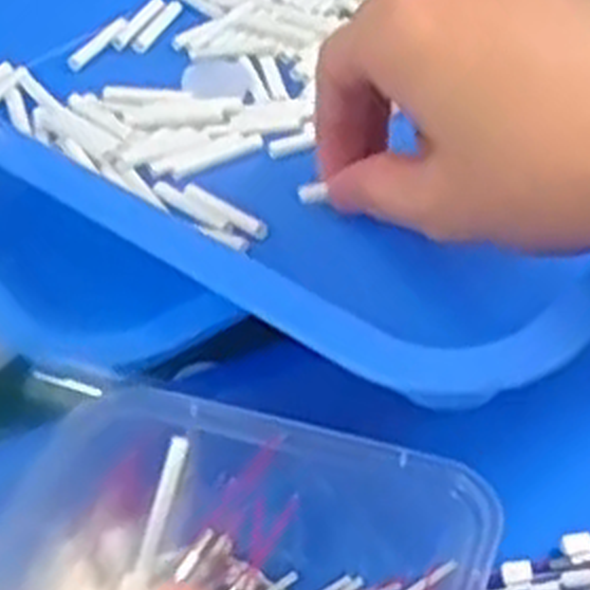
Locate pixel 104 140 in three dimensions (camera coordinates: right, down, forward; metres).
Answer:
(-0.057, -0.047, 0.385)

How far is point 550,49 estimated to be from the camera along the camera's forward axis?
27.7 cm

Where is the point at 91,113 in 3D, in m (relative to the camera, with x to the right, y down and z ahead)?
(-0.063, -0.057, 0.396)

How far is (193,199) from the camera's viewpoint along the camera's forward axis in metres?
0.364

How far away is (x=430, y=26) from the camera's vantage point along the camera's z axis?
290 mm

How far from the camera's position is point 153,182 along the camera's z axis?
1.221 feet

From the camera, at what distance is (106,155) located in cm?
37.8

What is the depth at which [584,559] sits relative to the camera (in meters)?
0.348

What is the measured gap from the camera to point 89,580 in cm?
29.9

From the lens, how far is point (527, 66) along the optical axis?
0.908ft

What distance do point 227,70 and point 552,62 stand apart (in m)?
0.163

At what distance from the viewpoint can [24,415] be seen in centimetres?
38.9

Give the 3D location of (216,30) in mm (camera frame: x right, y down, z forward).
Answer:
(-26, -91, 434)
